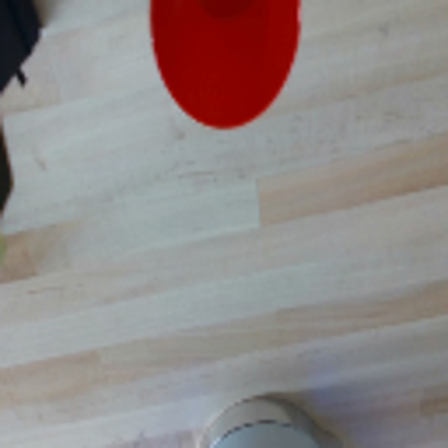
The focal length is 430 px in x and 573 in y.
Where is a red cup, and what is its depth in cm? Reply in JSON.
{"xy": [225, 57], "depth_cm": 25.5}
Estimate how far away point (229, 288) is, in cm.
37.8
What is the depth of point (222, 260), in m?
0.366
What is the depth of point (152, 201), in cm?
34.0
